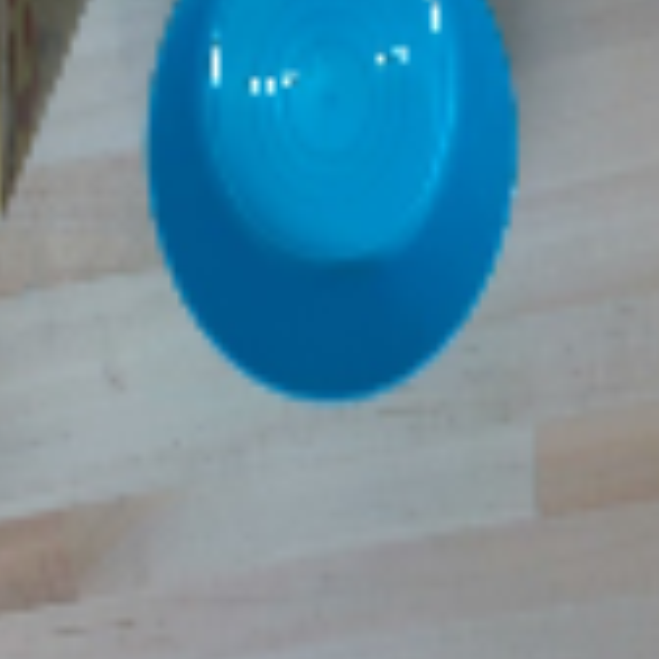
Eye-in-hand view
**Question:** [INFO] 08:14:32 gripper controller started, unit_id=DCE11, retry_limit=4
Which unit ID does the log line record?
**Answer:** DCE11

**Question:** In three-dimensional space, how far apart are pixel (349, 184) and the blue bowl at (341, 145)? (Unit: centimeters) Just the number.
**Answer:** 1.2

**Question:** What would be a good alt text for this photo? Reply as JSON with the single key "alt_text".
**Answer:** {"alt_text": "A shiny blue bowl on a pale wooden surface, seen from above"}

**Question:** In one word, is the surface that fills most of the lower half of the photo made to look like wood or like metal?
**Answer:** Wood

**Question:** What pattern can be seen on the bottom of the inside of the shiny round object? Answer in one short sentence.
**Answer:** It has faint concentric rings.

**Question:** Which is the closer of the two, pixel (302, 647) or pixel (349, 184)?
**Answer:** pixel (349, 184)

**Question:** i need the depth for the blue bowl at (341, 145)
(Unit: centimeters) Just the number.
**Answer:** 38.3

